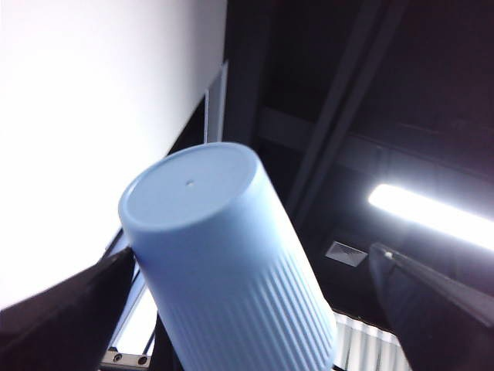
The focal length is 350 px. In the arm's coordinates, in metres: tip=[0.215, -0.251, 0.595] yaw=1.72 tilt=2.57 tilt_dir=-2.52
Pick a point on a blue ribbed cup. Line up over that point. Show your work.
Blue ribbed cup: pixel (242, 305)
Going straight down, the gripper lands at: (218, 361)
Error right in the picture ≈ 0.005 m
Error up in the picture ≈ -0.017 m (measured parallel to the ground, though from here the point appears above the landing spot)
Picture right, in the arm's axes = (cos(yaw), sin(yaw)) = (cos(1.72), sin(1.72)) = (-0.149, 0.989)
Picture up, in the arm's axes = (-sin(yaw), cos(yaw)) = (-0.989, -0.149)
Move = error right × picture right + error up × picture up = 0.005 × (-0.149, 0.989) + (-0.017) × (-0.989, -0.149) = (0.016, 0.007) m
Goal = tip + move = (0.215, -0.251) + (0.016, 0.007) = (0.231, -0.244) m
Distance to move = √(0.016² + 0.007²) = 0.017 m
Lined up before the move (within 0.02 m)? 0.017 < 0.02, so yes
